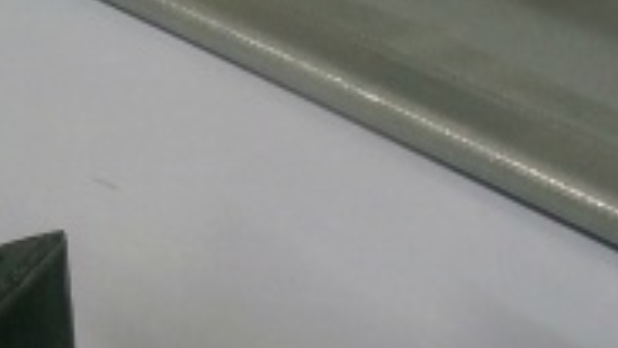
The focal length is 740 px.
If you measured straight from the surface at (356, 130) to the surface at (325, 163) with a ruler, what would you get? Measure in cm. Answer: The distance is about 1.5 cm.
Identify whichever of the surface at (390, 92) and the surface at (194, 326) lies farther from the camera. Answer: The surface at (390, 92), it's more distant.
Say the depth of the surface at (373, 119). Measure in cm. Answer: 18.3 cm or so.
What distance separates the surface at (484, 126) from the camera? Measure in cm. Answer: That's 18.3 cm.
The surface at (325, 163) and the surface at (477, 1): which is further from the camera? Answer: I think the surface at (477, 1).
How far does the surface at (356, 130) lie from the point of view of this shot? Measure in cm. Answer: It's 18.3 cm away.
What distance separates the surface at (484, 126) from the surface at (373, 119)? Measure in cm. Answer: About 2.7 cm apart.
